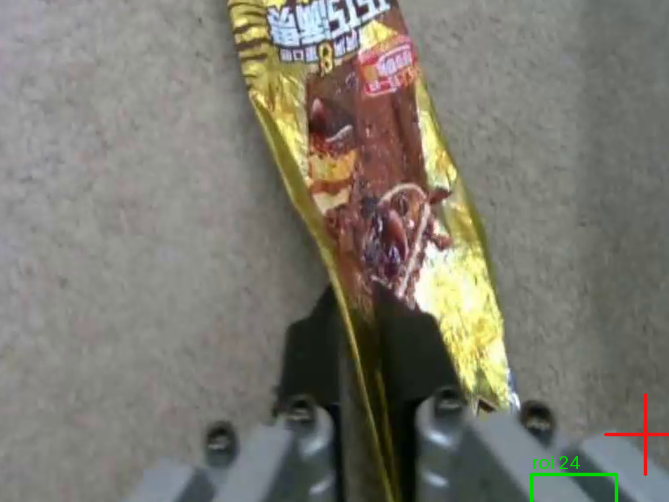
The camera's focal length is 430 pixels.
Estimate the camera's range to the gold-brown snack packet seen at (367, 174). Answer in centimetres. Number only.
14.1
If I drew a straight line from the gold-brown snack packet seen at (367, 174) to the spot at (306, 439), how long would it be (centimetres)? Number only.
7.4
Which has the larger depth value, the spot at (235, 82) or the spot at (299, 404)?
spot at (235, 82)
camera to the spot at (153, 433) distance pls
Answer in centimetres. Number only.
11.2
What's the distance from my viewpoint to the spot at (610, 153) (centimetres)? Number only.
19.6
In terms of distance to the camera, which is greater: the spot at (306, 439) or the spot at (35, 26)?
spot at (35, 26)
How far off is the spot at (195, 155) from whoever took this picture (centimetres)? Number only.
15.1
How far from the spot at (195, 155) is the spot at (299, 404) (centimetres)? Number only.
8.8
